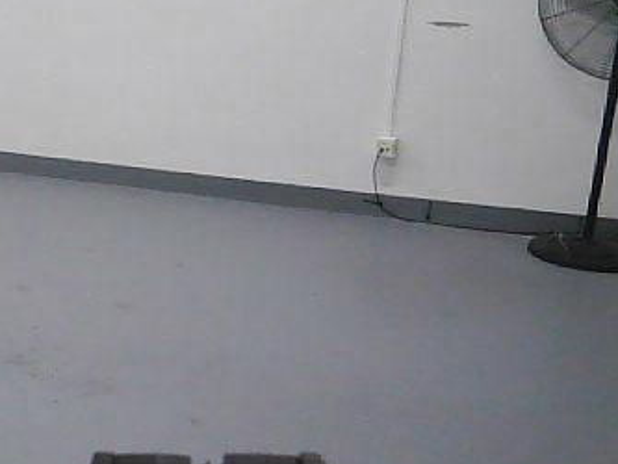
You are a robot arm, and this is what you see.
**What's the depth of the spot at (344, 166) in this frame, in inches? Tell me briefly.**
In camera coordinates, the spot at (344, 166) has a depth of 156 in.

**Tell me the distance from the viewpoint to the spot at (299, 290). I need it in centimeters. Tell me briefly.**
Seen from the camera, the spot at (299, 290) lies at a depth of 299 cm.

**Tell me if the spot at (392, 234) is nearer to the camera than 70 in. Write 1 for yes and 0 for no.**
0

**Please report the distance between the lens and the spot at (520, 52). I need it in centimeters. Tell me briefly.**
From the lens, the spot at (520, 52) is about 371 cm away.

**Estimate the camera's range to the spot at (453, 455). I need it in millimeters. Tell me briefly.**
Looking through the camera, the spot at (453, 455) is about 2052 mm away.

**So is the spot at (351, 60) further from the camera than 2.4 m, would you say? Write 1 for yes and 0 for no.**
1

